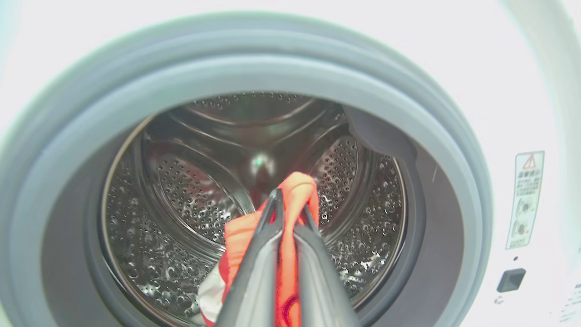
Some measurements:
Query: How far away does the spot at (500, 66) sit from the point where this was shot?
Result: 98 mm.
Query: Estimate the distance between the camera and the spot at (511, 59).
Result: 96 mm.
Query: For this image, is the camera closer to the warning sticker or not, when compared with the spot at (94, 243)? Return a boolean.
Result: True
